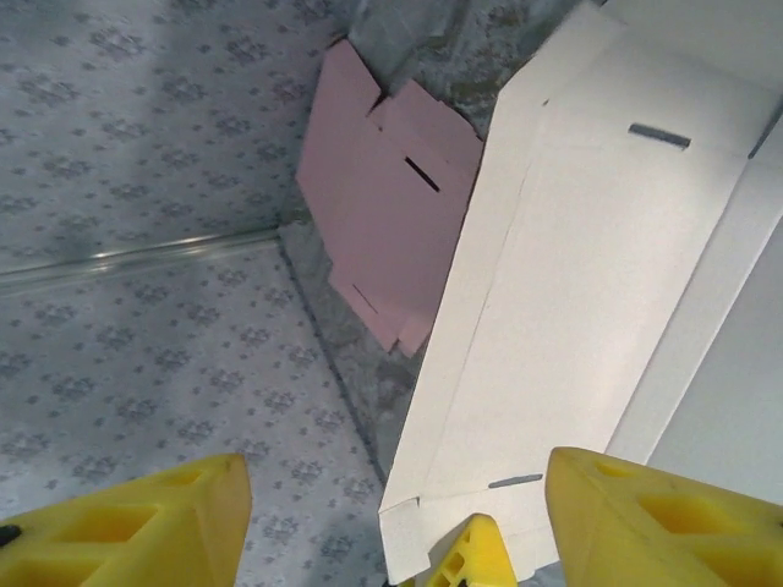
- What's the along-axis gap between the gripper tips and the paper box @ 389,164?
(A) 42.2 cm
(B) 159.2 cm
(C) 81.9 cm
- (A) 42.2 cm
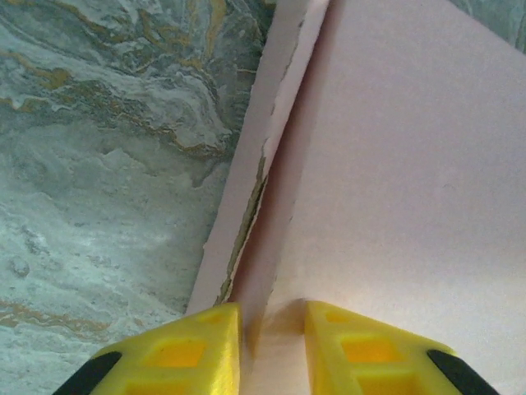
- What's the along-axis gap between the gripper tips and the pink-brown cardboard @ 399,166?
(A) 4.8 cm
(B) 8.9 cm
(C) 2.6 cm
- (A) 4.8 cm
